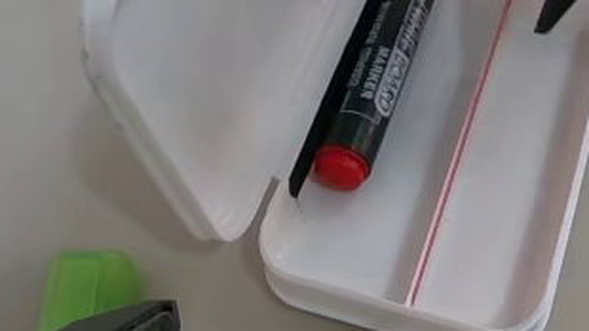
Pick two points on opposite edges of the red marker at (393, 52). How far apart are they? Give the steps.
True span ≈ 1.7 cm
Edges: (365, 40), (412, 60)
Apparent span = √((412 - 365)² + (60 - 40)²) = 51 px
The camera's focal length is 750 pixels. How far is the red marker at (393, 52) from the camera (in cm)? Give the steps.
Distance from the camera = focal length · true span / apparent span = 750 · 1.7 / 51 = 25.0 cm
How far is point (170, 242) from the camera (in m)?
0.245
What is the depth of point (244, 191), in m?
0.229
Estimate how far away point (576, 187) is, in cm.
22.2
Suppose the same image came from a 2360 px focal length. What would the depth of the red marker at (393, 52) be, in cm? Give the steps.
Distance from the camera = focal length · true span / apparent span = 2360 · 1.7 / 51 = 78.7 cm
